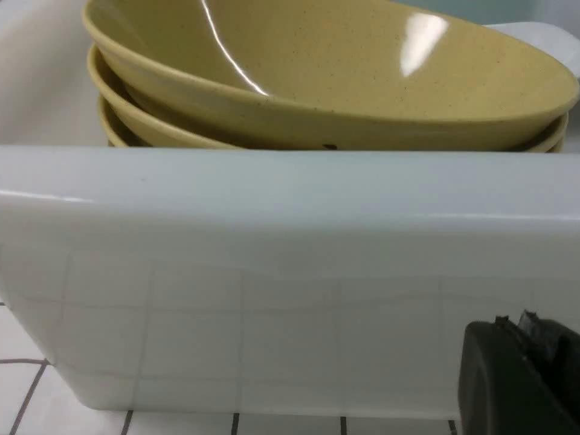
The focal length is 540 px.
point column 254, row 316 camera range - 0.190m
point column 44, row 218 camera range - 0.136m
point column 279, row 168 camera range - 0.143m
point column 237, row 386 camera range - 0.227m
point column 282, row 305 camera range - 0.183m
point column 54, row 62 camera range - 0.243m
